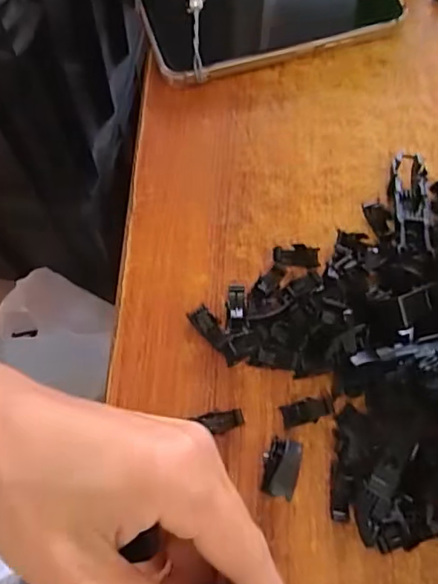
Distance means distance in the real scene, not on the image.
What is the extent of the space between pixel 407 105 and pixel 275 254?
0.461ft

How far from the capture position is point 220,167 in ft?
1.06

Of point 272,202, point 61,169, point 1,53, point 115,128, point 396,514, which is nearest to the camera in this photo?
point 396,514

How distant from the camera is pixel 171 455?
16.1cm

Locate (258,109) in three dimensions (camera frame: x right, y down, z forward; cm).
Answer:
(2.5, -11.6, 34.0)

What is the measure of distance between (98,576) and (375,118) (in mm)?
297

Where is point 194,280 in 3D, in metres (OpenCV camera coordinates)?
(-0.014, -0.007, 0.298)

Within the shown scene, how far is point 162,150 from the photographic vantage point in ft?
1.07

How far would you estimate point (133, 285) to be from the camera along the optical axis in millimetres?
296

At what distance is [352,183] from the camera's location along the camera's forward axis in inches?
12.72

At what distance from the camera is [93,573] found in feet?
0.50

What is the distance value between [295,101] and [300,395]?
187 millimetres

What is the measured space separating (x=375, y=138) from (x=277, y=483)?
0.704 ft

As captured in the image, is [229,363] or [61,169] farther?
[61,169]

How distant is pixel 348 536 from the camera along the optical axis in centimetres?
25.6

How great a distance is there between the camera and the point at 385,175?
32.4cm

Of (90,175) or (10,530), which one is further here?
(90,175)

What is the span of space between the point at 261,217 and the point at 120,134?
0.44 metres

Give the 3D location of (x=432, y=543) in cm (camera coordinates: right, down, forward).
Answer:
(10.1, 12.0, 25.7)

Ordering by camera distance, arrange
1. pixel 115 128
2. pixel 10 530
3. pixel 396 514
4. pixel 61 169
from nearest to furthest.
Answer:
1. pixel 10 530
2. pixel 396 514
3. pixel 61 169
4. pixel 115 128

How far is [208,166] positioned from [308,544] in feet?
0.69

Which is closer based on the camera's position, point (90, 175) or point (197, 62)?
point (197, 62)

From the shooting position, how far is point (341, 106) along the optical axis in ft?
1.12
